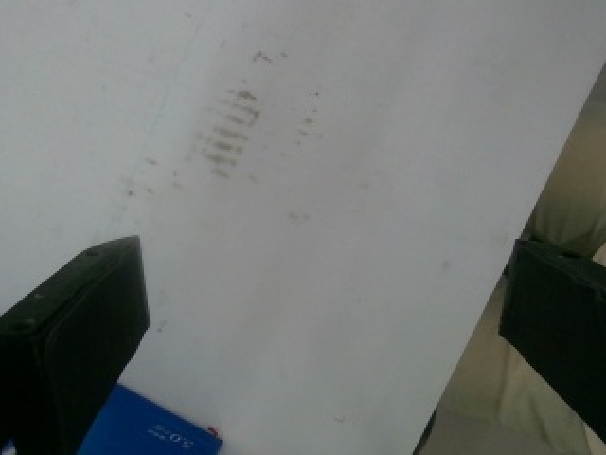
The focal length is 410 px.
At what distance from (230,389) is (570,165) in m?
0.400

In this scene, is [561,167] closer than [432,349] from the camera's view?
No

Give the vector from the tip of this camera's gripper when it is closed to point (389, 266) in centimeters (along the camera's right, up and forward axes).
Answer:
(6.2, -2.2, 20.8)

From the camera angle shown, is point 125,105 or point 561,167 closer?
point 125,105

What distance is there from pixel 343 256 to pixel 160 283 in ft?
0.495

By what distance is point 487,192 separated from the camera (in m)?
0.319

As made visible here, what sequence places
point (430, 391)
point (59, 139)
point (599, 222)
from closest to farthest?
1. point (430, 391)
2. point (59, 139)
3. point (599, 222)

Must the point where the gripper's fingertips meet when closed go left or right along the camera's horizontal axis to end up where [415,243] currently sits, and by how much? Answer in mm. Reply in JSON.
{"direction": "right", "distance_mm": 82}

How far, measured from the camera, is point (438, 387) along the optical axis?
1.041 ft

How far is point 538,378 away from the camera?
1.358ft

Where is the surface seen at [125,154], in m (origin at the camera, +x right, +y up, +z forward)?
(-0.148, 0.061, 0.335)

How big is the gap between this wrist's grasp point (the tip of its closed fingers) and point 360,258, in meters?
0.213

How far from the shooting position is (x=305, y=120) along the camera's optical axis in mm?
327

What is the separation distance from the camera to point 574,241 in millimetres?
462

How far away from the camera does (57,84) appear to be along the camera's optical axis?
1.117ft

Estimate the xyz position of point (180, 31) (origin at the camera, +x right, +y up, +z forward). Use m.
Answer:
(-0.101, 0.162, 0.334)

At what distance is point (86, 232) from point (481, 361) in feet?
1.324

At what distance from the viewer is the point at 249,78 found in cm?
33.0

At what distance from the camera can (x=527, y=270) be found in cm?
9.0

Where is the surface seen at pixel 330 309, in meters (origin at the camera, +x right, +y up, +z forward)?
(0.021, -0.064, 0.323)

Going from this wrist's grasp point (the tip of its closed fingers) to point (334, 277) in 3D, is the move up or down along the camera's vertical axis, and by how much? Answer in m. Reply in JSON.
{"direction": "down", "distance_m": 0.032}

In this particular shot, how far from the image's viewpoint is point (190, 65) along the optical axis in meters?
0.333

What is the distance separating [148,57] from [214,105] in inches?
2.79

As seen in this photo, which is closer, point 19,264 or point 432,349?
point 432,349

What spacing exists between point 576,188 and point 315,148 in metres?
0.295

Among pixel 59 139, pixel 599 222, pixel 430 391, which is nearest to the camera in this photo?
pixel 430 391

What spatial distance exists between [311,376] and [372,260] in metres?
0.102
